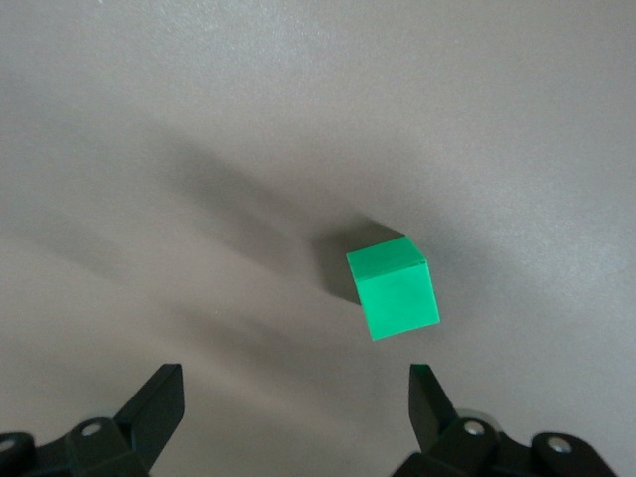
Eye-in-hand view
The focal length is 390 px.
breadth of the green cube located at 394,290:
0.032 m
